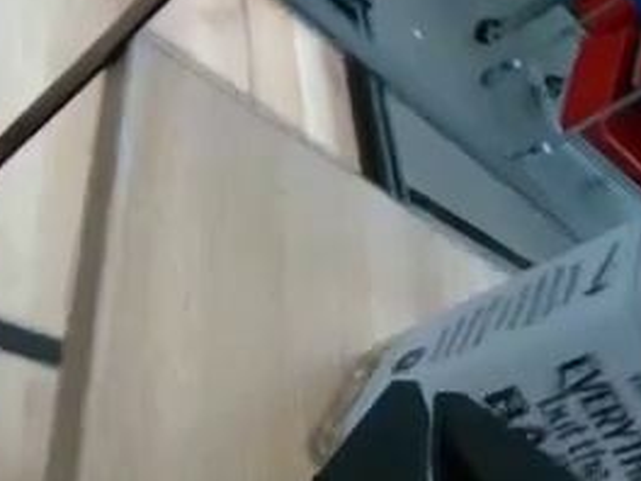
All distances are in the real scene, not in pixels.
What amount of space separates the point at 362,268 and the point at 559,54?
10.958 ft

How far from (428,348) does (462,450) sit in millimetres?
74

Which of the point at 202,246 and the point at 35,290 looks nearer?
the point at 202,246

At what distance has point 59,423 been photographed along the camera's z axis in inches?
5.10

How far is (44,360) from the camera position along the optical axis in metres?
0.292

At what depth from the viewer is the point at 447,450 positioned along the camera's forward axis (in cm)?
8.6

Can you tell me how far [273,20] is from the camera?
0.539 m

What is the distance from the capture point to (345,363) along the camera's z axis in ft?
0.587

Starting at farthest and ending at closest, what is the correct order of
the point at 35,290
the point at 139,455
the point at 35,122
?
1. the point at 35,290
2. the point at 35,122
3. the point at 139,455

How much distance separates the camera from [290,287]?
0.176 meters

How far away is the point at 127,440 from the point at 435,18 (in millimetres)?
3125

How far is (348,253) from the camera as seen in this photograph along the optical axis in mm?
200

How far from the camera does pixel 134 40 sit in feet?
0.575

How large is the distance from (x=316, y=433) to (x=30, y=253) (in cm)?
19.0

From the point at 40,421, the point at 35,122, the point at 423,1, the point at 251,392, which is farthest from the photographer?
the point at 423,1

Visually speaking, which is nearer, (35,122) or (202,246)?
(202,246)

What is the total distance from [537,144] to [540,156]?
0.178 ft

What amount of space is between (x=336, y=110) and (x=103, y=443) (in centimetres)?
44.6

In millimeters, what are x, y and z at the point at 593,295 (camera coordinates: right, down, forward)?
(46, 9, 128)

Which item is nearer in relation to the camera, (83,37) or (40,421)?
(40,421)

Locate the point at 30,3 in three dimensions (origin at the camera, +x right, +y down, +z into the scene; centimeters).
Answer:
(-13.3, -10.8, 37.3)

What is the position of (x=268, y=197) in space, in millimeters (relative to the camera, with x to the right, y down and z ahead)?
(-12, -10, 185)

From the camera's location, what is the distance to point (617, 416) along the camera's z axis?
0.125 metres
